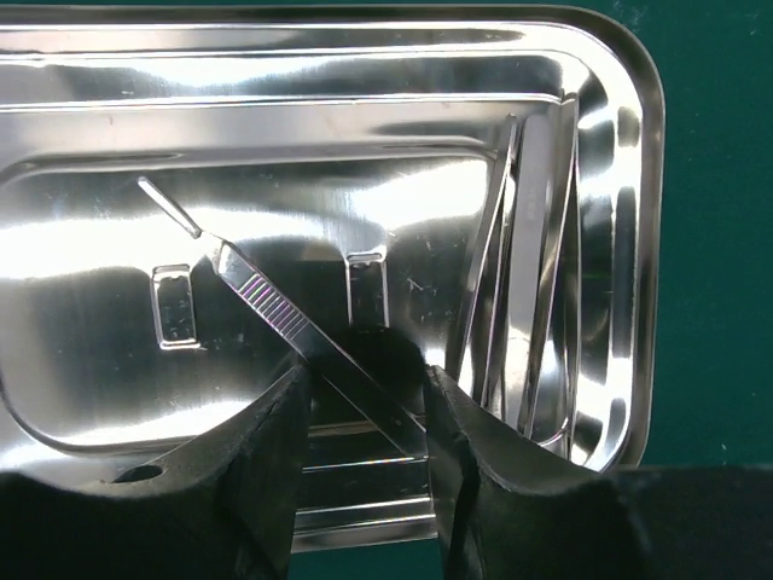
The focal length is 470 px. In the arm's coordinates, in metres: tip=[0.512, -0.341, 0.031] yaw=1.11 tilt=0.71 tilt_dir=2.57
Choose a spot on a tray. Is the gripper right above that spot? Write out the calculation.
Tray: pixel (362, 36)
Spot straight below the gripper: (366, 362)
Gap right in the image ≈ -0.002 m
Gap up in the image ≈ 0.100 m
Image right, in the arm's axes = (cos(yaw), sin(yaw)) = (cos(1.11), sin(1.11)) = (0.445, 0.896)
Image up, in the arm's axes = (-sin(yaw), cos(yaw)) = (-0.896, 0.445)
Move = gap right × image right + gap up × image up = -0.002 × (0.445, 0.896) + 0.100 × (-0.896, 0.445) = (-0.090, 0.043) m
Target = tip + move = (0.512, -0.341) + (-0.090, 0.043) = (0.422, -0.298) m
Length of the move = √((-0.090)² + 0.043²) = 0.100 m
Lined up (within 0.02 m)? 0.100 ≥ 0.02, so no
